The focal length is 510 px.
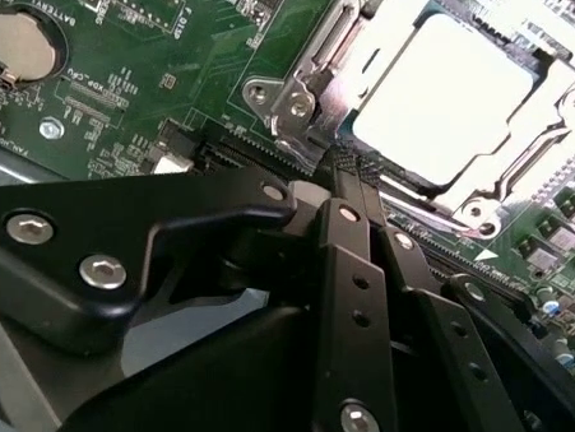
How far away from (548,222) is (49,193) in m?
0.160

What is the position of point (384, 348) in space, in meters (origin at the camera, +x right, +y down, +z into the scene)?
(0.015, 0.021, 0.078)

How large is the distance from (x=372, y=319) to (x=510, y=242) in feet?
0.393

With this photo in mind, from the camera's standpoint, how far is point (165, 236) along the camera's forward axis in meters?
0.088

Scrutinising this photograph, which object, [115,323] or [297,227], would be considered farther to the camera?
[297,227]

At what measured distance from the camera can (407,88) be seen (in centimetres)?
14.5

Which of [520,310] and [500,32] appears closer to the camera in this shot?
[500,32]

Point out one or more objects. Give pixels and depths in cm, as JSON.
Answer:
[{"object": "cpu", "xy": [441, 96], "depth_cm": 14.6}, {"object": "round coin battery", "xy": [22, 42], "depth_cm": 14.7}]

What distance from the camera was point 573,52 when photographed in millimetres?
142

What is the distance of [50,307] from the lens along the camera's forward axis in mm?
68

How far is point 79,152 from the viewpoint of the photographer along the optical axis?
17.3 cm

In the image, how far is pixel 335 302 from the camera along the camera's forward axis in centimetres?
8.3

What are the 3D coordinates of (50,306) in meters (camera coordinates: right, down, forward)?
(-0.031, 0.012, 0.068)

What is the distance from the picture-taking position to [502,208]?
174mm

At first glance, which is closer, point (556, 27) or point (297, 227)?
point (297, 227)

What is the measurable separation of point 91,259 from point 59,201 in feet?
0.045

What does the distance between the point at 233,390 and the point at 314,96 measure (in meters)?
0.102

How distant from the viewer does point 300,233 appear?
0.112 m
